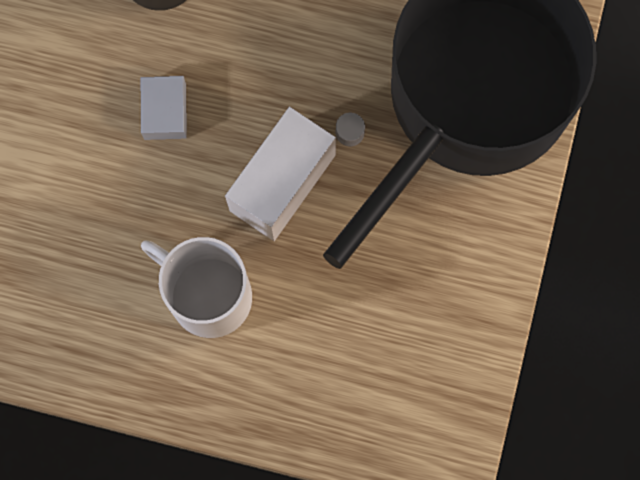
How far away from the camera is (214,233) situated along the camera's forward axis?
4.981 ft

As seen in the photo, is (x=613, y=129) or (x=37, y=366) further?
(x=613, y=129)

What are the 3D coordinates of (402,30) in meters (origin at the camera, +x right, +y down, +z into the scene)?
(0.084, -0.213, 1.485)

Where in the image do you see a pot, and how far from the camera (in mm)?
[478, 91], 1542 mm

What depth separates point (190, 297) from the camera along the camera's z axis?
4.925 ft

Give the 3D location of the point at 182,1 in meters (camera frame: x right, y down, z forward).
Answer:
(-0.146, -0.254, 1.557)

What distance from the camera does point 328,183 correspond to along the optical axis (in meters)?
1.528

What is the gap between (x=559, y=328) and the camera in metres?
2.203

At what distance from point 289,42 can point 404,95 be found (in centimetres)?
18.8

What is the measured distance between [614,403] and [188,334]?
0.903 meters

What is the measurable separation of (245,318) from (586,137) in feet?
3.072

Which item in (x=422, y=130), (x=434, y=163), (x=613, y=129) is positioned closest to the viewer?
(x=422, y=130)

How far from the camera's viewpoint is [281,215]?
1.455 meters

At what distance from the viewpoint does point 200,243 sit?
56.06 inches

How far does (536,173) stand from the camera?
1.528 metres

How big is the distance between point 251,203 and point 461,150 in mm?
214

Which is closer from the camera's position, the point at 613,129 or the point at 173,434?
the point at 173,434

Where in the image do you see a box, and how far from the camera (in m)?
[163, 107], 1.515 m

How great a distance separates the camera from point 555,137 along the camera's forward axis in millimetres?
1460
